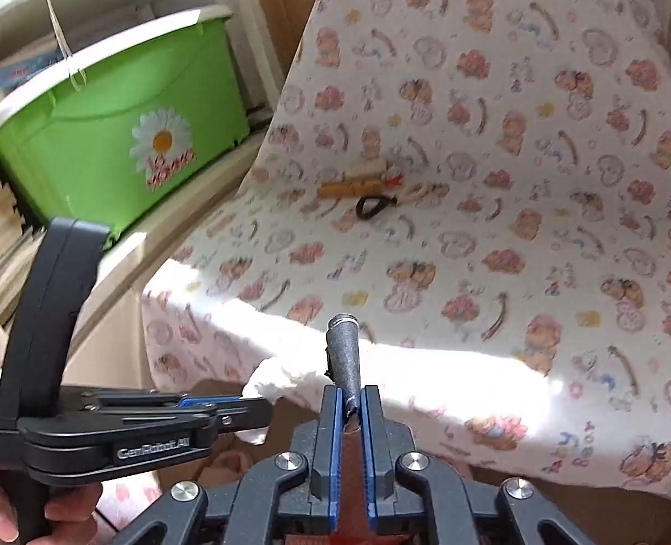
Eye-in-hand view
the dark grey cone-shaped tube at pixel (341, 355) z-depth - 13 cm
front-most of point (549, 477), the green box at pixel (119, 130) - Point (549, 477)
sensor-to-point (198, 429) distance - 13 cm
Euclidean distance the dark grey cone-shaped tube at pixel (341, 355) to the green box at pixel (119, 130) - 45 cm
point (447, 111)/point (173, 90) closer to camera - Point (447, 111)
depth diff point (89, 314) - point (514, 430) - 21 cm
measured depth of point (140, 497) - 30 cm
